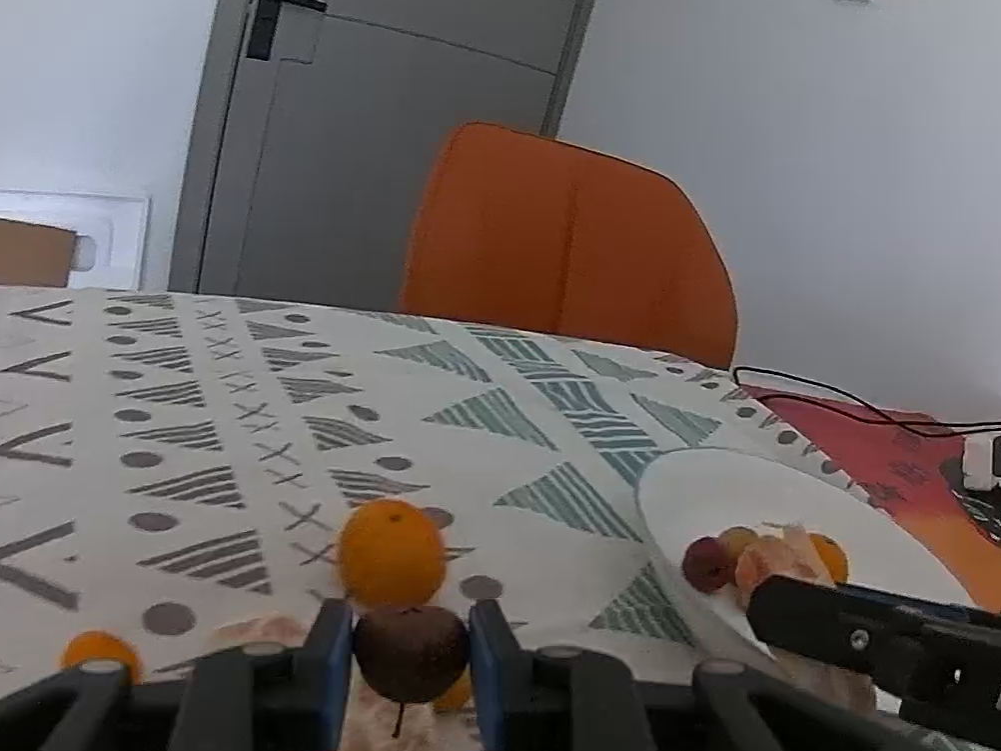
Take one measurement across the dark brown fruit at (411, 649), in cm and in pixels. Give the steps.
Real span: about 1.8 cm
Endpoints: (409, 608), (414, 703)
Span in pixels = sqrt((414 - 409)^2 + (703 - 608)^2) = 95 px
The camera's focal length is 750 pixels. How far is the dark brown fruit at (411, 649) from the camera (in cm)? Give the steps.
Depth = focal length * real span / span in pixels = 750 * 1.8 / 95 = 14.2 cm
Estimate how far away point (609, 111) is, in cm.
155.3
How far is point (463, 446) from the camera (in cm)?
39.2
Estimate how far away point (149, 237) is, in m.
1.559
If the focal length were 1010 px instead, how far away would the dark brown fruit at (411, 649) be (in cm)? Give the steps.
Depth = focal length * real span / span in pixels = 1010 * 1.8 / 95 = 19.1 cm
